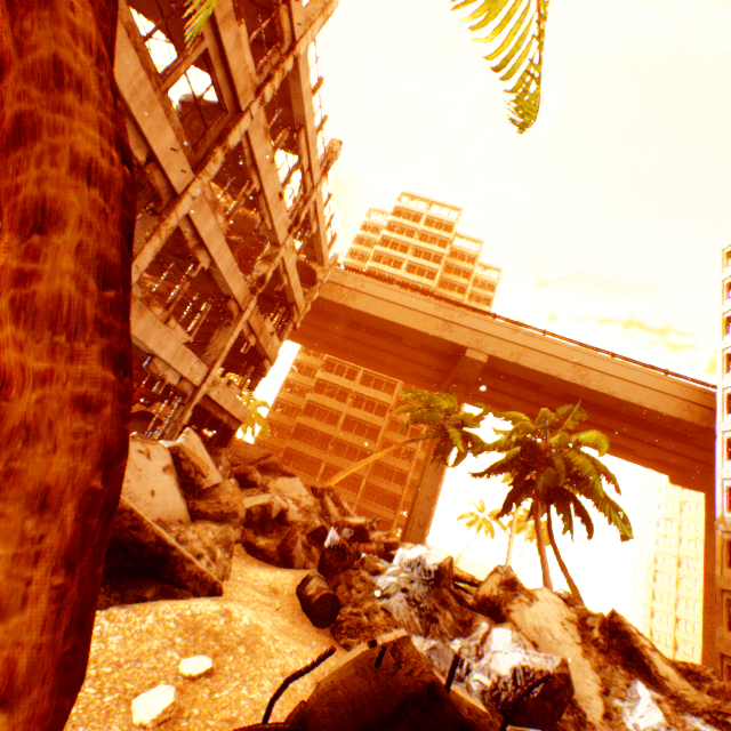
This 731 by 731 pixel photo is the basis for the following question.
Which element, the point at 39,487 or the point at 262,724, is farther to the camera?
the point at 262,724

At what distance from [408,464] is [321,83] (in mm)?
41144

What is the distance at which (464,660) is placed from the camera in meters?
5.53

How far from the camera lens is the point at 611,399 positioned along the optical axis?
2731 centimetres

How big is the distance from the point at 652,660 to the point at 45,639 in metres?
9.44

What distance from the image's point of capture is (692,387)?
88.3 feet

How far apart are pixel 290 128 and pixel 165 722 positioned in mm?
15210

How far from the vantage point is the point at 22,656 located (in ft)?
2.71

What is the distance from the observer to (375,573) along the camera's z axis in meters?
7.43

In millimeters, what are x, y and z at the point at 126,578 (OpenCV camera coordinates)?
(-2580, 2297, 3941)

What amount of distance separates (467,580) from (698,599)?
2832 inches

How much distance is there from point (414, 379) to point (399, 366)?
2.85 m

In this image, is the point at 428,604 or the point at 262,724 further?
the point at 428,604

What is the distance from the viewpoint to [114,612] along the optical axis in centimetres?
345

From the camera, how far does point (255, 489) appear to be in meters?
11.7

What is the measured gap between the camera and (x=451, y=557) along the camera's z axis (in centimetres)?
697

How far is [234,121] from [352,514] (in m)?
13.7

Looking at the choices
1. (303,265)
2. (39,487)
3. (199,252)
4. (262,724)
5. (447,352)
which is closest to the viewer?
(39,487)

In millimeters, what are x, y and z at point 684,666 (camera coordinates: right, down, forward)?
(6455, 6086, 7391)

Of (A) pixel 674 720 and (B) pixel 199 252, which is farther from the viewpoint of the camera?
(B) pixel 199 252

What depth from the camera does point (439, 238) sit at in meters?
53.9

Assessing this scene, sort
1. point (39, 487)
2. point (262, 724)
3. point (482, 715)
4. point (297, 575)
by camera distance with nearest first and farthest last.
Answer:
point (39, 487) → point (262, 724) → point (482, 715) → point (297, 575)

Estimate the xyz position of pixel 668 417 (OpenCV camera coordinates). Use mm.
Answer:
(22155, 3797, 26703)
